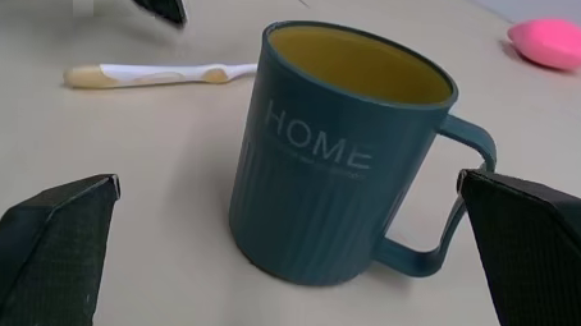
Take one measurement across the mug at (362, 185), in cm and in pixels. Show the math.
Real size ≈ 10.4 cm
Opposite edges: (344, 281), (390, 40)
Size in pixels = √((390 - 344)² + (281 - 40)²) = 245 px
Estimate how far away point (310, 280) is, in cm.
20.5
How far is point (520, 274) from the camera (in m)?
0.08
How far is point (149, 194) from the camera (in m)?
0.23
